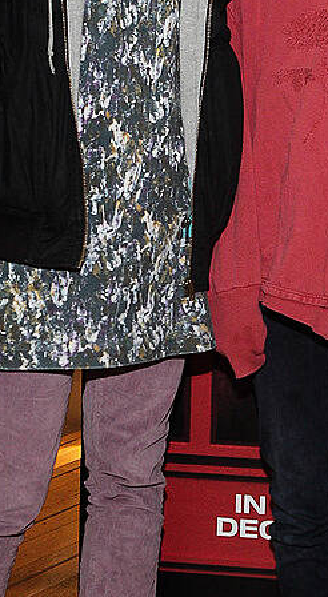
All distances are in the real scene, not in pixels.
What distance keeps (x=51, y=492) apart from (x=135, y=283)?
63.2 inches

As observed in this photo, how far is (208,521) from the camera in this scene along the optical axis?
218cm

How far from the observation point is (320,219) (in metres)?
1.77

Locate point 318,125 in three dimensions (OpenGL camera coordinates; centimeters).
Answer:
(19, 21, -177)

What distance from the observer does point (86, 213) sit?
170 centimetres

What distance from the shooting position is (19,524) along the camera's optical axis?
184 centimetres

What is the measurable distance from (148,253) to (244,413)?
1.49ft

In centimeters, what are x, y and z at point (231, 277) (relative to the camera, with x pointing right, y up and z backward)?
(9, 3, -183)

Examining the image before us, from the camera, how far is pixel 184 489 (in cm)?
218

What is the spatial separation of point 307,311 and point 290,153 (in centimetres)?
20

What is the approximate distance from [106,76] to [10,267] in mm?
255

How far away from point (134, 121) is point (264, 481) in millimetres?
659

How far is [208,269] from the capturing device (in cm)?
185

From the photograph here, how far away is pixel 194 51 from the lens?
1.77 metres

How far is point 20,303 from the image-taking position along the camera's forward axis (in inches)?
68.3

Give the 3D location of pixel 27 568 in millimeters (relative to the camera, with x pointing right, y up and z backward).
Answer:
(-260, -513, -2801)

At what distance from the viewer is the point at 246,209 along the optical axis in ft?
6.02

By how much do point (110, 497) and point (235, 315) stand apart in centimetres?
30
